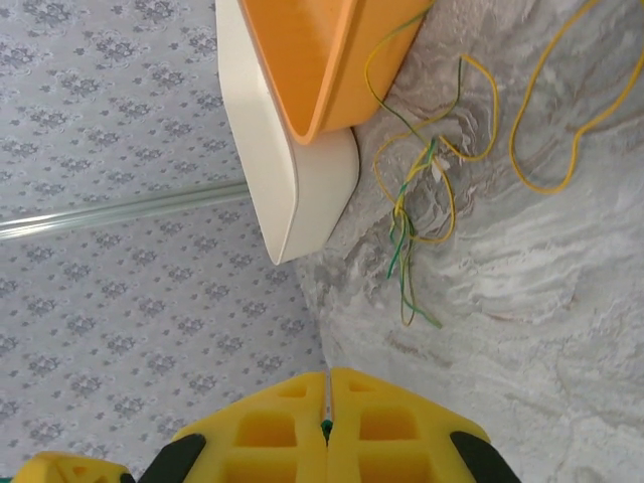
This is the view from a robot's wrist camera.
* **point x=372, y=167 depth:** 38.3 centimetres
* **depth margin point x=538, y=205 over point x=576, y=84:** 3.4 centimetres
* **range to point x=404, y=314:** 38.9 centimetres
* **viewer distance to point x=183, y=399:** 71.4 centimetres
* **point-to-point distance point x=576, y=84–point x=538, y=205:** 6.2 centimetres
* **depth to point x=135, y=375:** 72.0 centimetres
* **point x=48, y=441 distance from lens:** 65.0 centimetres
